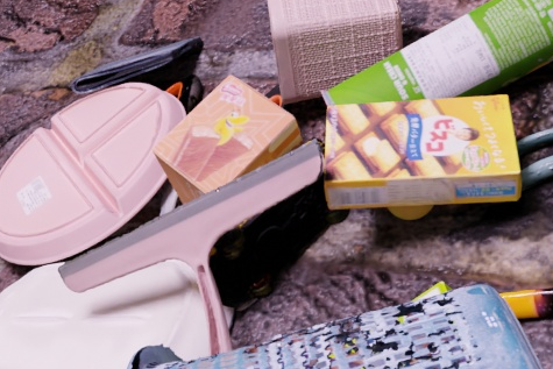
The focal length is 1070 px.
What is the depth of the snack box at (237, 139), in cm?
88.2
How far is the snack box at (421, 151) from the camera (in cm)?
79.4
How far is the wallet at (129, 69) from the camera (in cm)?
112.3
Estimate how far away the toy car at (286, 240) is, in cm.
84.3
